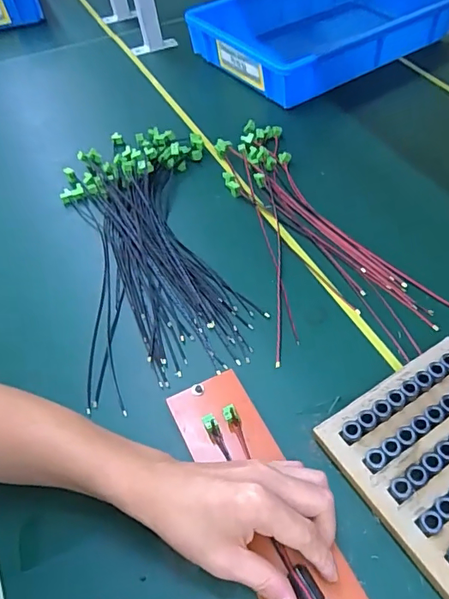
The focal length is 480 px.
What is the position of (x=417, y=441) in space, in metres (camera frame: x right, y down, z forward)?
(0.170, 0.124, 0.382)

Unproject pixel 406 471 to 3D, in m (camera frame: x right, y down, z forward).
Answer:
(0.154, 0.144, 0.366)

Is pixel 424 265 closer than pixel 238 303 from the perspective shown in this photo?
No

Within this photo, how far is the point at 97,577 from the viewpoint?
1.245 ft

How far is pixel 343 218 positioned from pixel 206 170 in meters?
0.209

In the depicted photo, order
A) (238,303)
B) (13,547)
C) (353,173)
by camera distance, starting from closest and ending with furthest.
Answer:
1. (13,547)
2. (238,303)
3. (353,173)

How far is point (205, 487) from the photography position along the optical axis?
0.334 metres

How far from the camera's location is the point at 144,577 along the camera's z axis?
1.221 feet

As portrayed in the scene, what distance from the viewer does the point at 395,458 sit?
1.234 feet

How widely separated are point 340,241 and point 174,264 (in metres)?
0.209

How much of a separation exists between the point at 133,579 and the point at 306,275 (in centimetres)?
36.4

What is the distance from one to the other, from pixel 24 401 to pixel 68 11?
0.976 m

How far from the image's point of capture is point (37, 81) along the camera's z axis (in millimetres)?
964

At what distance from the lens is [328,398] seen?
45.1cm

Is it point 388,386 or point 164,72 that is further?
point 164,72

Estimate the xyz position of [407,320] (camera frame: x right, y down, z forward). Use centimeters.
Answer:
(21.0, 2.5, 50.9)

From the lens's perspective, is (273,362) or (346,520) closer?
(346,520)

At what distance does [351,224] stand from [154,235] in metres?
0.273

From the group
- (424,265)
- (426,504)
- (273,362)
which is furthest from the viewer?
(424,265)

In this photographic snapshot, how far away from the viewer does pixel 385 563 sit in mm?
349

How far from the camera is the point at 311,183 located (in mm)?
698

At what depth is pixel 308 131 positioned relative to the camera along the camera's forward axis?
0.751m

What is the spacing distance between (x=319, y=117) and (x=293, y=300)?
37.4 centimetres
